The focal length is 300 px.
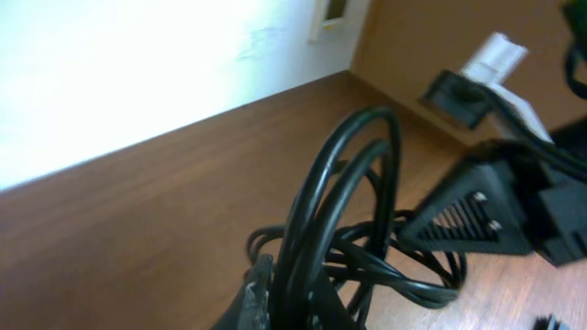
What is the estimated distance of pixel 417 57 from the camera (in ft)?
2.776

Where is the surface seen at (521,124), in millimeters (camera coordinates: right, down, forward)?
(128, -23, 166)

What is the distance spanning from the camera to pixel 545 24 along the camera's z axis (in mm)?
622

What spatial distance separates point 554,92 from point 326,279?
827 mm

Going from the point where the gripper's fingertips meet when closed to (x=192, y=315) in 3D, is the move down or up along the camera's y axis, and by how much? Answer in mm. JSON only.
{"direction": "down", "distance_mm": 178}

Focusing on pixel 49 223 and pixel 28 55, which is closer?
pixel 28 55

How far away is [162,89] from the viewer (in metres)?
0.590

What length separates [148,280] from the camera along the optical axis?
43.9 cm

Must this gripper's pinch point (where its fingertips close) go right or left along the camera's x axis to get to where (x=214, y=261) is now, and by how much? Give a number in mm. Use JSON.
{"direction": "left", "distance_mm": 127}

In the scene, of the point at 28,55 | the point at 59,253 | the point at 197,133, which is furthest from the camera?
the point at 197,133

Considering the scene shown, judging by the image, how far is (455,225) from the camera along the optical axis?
0.207 m

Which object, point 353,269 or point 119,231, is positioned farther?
point 119,231

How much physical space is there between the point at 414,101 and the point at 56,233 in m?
0.910

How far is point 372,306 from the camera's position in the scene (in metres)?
0.469

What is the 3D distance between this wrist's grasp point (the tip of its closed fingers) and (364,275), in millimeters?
82

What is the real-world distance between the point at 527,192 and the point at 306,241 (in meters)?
0.170

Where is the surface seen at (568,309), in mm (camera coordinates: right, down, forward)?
(488, 256, 526)

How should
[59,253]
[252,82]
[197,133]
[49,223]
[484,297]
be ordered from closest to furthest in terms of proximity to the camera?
[59,253], [49,223], [484,297], [197,133], [252,82]

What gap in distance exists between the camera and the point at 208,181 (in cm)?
58.7

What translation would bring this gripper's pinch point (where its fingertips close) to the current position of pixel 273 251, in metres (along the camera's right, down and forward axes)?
(-0.033, 0.111, 0.406)

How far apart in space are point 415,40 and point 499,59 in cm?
74.4

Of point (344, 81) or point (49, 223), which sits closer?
point (49, 223)

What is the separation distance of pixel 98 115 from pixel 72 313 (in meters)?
0.324

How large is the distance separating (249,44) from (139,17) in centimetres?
24.6

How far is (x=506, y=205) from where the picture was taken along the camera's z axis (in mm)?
184

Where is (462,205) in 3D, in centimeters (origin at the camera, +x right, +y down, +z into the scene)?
(11.2, 2.7, 19.7)

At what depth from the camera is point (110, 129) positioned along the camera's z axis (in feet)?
1.860
